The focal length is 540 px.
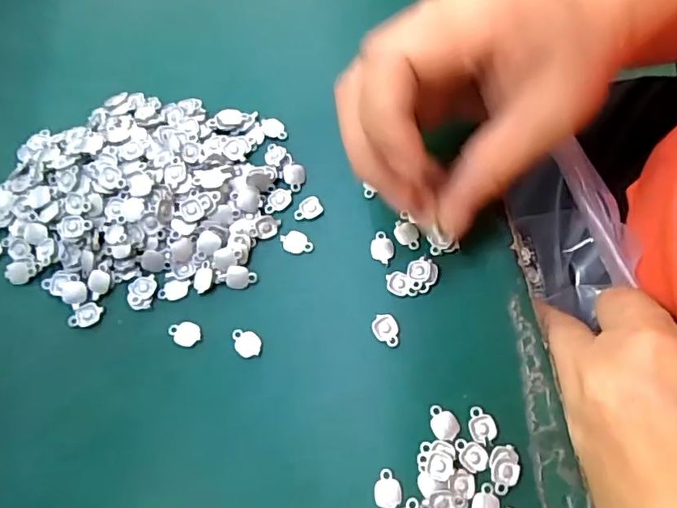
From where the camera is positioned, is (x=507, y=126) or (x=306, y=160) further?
(x=306, y=160)

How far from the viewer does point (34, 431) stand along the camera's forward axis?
0.222 metres

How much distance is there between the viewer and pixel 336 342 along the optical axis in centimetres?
22.3

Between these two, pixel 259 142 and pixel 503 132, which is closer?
pixel 503 132

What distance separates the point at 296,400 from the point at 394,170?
0.325 feet

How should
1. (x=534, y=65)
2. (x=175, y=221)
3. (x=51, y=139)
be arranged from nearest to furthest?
(x=534, y=65) → (x=175, y=221) → (x=51, y=139)

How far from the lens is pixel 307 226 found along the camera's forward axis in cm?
24.3

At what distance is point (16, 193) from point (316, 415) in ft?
0.553

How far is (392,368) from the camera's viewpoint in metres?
0.216

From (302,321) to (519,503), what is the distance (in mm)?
107

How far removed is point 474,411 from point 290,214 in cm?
11.4

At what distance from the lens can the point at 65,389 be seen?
22.7cm

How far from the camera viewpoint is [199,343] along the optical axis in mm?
229

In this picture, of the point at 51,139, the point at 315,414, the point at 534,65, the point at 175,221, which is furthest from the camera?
the point at 51,139

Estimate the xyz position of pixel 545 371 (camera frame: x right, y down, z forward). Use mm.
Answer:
(81, 46, 209)

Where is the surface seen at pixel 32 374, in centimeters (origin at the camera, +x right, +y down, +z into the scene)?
(-12.5, 4.9, 23.1)

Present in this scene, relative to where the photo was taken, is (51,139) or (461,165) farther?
(51,139)

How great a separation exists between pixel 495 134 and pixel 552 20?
0.136ft

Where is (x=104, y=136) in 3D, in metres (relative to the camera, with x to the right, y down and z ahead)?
(-0.106, -0.054, 0.256)

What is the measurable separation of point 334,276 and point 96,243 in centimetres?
10.4

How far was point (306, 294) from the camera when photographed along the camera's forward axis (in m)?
0.232

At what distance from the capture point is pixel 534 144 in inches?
7.59

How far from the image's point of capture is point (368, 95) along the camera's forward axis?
170 millimetres
